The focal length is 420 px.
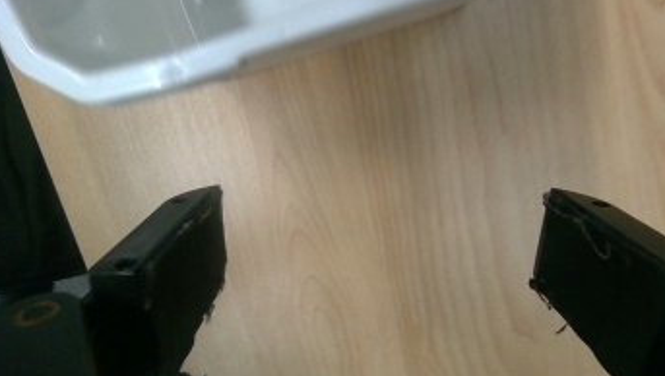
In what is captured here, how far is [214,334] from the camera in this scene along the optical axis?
25.8cm

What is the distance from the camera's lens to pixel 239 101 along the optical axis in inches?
9.10

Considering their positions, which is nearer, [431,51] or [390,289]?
[431,51]

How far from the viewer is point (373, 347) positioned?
0.264 meters

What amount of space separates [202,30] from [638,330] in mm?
221

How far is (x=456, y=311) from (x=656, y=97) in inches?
6.64

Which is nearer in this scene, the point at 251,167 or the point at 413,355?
the point at 251,167

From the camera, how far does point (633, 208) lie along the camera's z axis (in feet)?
0.817

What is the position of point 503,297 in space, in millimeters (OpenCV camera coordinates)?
(106, 68, 259)

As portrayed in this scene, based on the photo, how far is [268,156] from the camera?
0.780 feet

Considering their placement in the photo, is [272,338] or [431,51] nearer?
[431,51]

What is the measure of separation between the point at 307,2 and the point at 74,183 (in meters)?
0.163

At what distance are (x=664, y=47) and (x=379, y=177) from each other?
0.568ft

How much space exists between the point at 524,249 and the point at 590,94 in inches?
3.79

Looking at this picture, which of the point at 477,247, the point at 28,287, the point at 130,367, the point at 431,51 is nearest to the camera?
the point at 130,367

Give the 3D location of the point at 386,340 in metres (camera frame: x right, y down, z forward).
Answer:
(0.034, 0.096, 0.263)

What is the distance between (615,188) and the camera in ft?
0.808

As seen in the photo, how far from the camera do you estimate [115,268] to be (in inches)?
2.58

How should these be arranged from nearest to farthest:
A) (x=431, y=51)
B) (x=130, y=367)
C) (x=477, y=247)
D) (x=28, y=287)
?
(x=130, y=367)
(x=431, y=51)
(x=477, y=247)
(x=28, y=287)

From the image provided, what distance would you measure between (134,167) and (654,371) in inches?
9.40

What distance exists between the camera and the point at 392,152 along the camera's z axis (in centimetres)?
23.9

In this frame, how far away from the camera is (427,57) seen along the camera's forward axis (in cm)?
22.9

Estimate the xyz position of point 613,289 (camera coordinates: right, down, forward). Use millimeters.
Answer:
(52, 19, 76)
